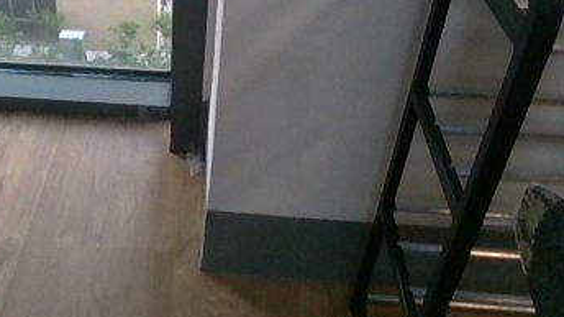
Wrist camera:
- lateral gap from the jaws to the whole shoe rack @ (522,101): right 19.4 cm
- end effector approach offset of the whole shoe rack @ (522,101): 25.3 cm
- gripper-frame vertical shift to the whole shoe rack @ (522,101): down 14.9 cm
